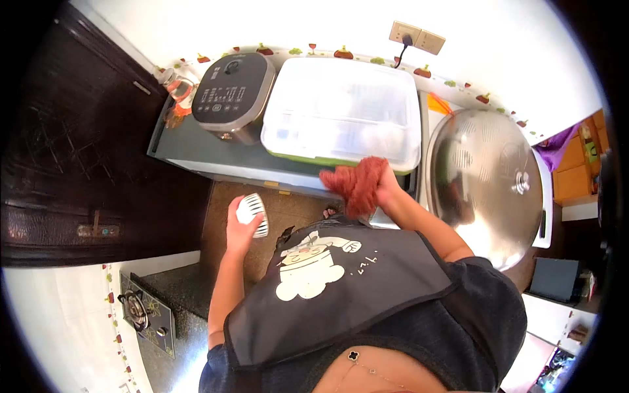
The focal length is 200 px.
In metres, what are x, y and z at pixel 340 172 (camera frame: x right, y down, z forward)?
(0.083, -0.072, 0.488)

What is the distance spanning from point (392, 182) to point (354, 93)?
424mm

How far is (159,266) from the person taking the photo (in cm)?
117.7

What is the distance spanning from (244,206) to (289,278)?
28.5 cm

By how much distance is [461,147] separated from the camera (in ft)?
1.577

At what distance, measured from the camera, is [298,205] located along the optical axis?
5.162 ft

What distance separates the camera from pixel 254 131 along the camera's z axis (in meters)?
0.693

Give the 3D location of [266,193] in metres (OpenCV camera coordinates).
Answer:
(-0.322, -0.072, 1.613)

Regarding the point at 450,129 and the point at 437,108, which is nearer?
the point at 450,129

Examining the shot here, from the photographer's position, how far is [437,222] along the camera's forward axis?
37.0 centimetres

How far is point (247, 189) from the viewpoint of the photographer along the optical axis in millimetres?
1610

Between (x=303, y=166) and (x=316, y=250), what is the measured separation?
24.29 inches

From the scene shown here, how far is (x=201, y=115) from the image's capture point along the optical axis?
546 millimetres

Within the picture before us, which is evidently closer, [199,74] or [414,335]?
[414,335]

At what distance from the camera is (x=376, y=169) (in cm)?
41.7

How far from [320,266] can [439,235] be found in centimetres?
27.3

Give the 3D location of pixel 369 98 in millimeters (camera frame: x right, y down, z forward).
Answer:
(237, -387, 662)

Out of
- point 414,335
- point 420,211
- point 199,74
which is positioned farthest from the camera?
point 199,74

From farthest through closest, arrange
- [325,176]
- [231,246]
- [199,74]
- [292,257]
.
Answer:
[199,74]
[325,176]
[231,246]
[292,257]

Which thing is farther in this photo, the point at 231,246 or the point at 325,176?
the point at 325,176

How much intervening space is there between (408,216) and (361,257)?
0.703ft

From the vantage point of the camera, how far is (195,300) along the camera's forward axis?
3.038ft

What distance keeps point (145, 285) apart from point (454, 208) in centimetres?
142.9
